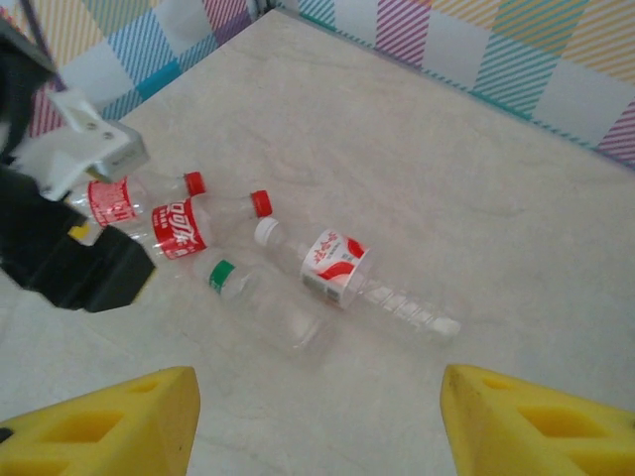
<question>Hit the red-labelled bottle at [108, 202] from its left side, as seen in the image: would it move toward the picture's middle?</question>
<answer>yes</answer>
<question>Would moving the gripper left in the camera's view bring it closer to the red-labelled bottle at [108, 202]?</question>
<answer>yes</answer>
